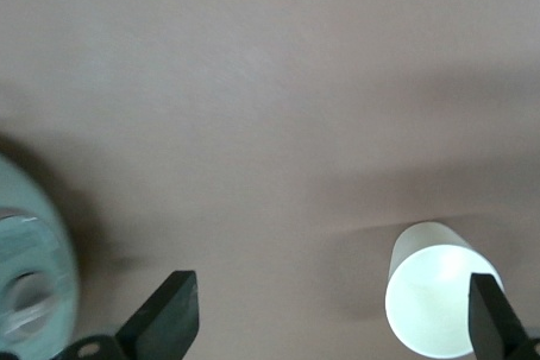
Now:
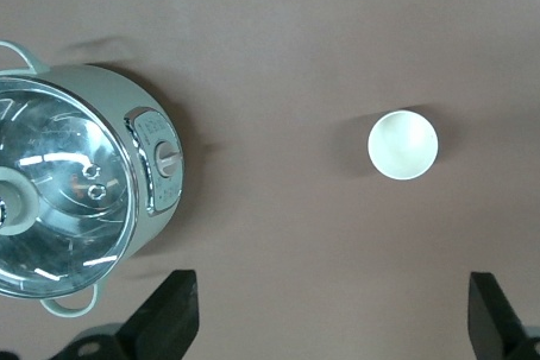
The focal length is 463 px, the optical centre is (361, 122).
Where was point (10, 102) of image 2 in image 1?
out of view
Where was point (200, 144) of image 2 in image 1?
[111, 257]
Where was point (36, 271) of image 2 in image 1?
out of view
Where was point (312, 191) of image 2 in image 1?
[284, 339]
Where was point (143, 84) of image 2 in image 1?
[25, 159]
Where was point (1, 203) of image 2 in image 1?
out of view
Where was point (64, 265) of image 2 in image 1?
out of view
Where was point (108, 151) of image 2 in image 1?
out of view
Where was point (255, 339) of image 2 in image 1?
out of view
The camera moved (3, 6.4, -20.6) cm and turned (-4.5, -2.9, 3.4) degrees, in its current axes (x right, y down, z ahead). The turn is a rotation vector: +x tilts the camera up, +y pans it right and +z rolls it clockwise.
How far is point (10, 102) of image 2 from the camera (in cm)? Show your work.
In image 1: out of view, so can't triangulate
Depth by eye: about 49.6 cm
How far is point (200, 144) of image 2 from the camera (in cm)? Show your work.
In image 1: (111, 257)
Lens distortion: small
Without the rotation = (111, 257) rotated by (4.5, 2.9, -3.4) degrees = (152, 229)
Disparity in y = 229 - 144 = 85 px
Pixels from centre = 229 - 122 = 107 px
Depth = (focal length * move down - pixels from centre * move ahead) / disparity = (463 * 6.4 - 107 * (-20.6)) / 85 = (2963.2 - (-2204.2)) / 85 = 5167.4 / 85 = 60.8 cm
